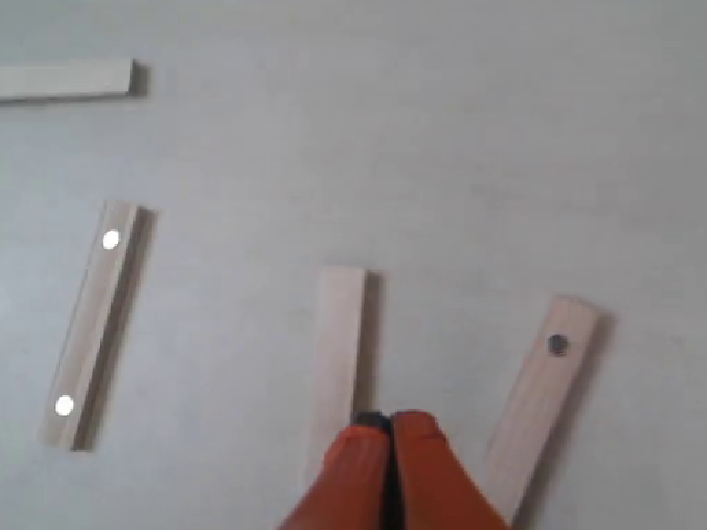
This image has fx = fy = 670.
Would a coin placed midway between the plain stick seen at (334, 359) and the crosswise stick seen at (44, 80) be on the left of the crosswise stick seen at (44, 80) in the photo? no
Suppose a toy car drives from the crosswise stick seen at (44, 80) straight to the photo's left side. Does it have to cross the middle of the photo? no
